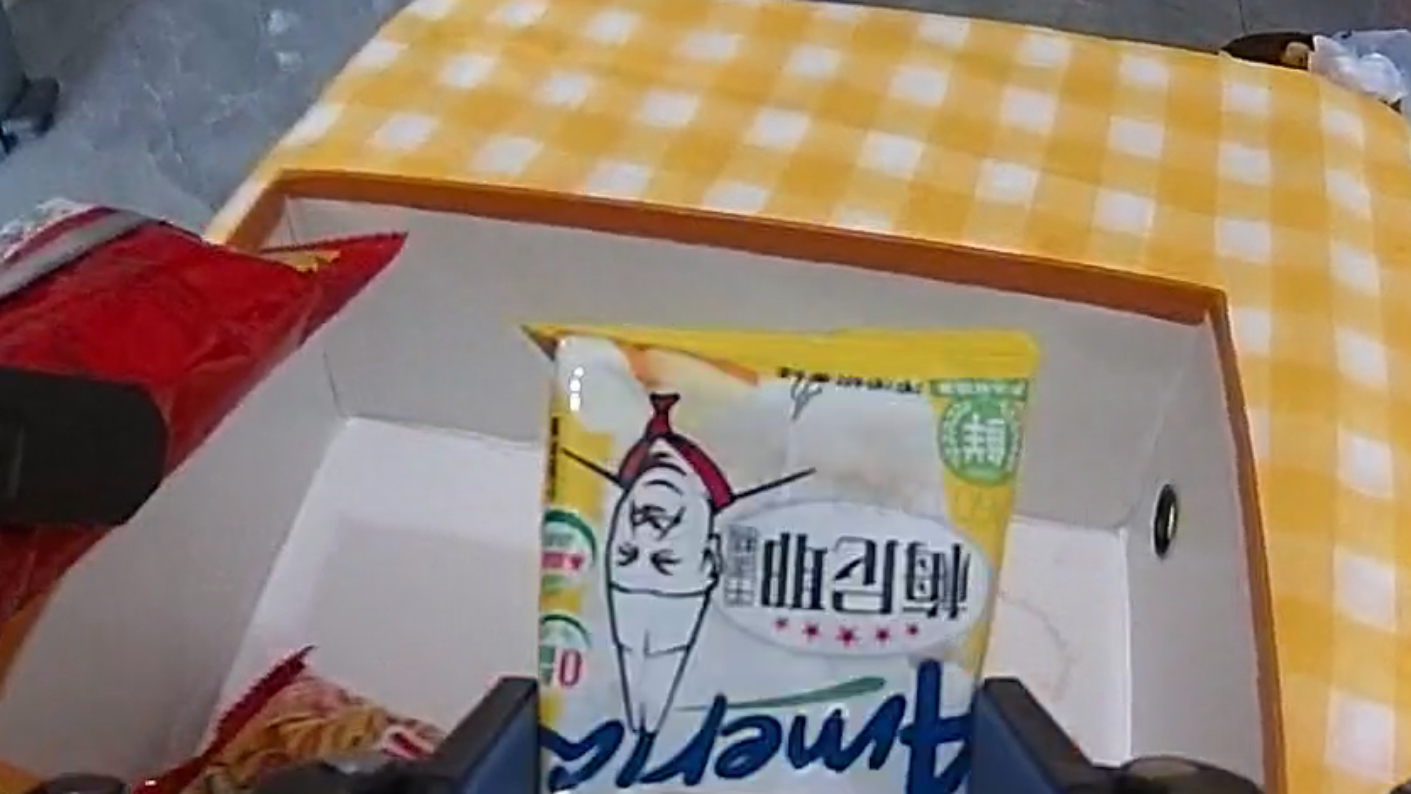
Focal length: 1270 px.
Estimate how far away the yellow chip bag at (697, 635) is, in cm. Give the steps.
True size ~ 4.8 cm
Endpoints: (541, 625), (981, 654)
Apparent size = sqrt((981 - 541)**2 + (654 - 625)**2) = 441 px
Depth = focal length * true size / apparent size = 1270 * 4.8 / 441 = 13.8 cm
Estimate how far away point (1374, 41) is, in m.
0.962
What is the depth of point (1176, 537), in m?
0.368
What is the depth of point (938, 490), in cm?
13.8
